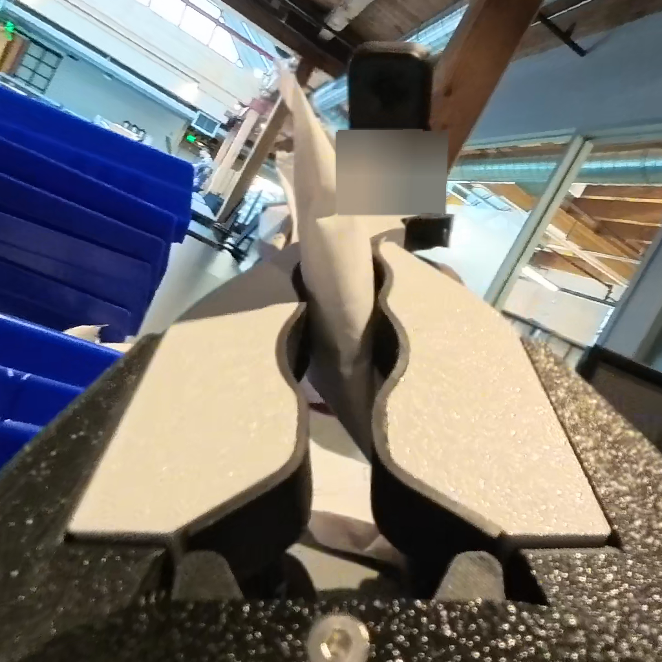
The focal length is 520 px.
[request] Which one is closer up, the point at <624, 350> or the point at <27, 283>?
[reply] the point at <27, 283>
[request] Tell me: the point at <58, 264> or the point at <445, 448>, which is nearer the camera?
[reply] the point at <445, 448>
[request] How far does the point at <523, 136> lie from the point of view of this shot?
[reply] 3608 mm
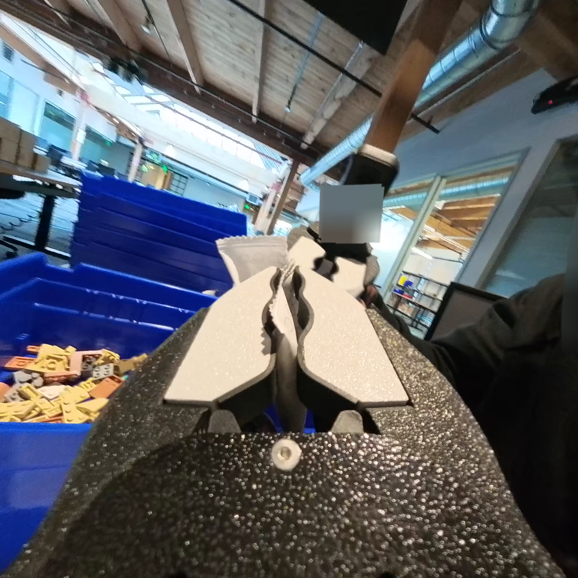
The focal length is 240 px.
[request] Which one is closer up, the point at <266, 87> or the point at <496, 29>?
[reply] the point at <496, 29>
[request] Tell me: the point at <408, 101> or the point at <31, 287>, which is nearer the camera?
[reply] the point at <31, 287>
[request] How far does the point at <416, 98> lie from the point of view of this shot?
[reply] 1535 mm
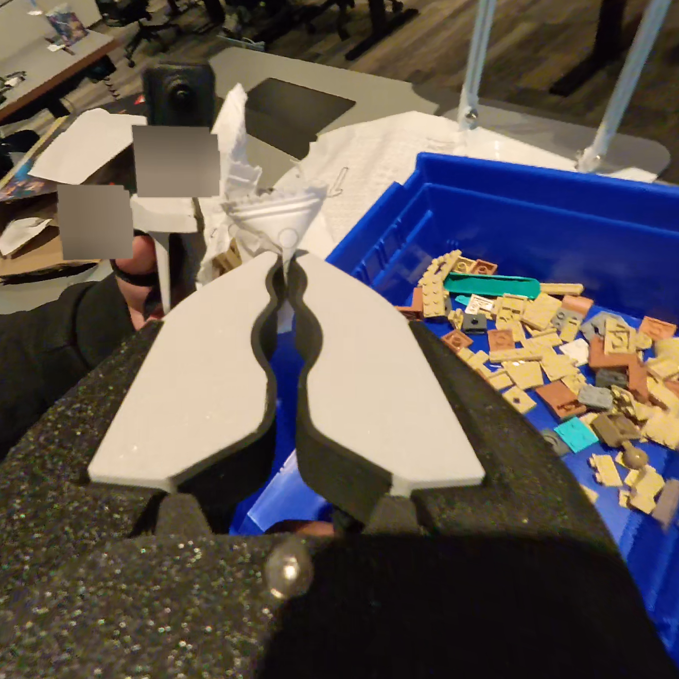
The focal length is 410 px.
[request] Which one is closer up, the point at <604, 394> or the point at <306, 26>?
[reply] the point at <604, 394>
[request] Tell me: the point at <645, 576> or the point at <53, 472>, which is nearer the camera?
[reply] the point at <53, 472>
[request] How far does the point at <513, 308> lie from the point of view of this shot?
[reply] 322 mm
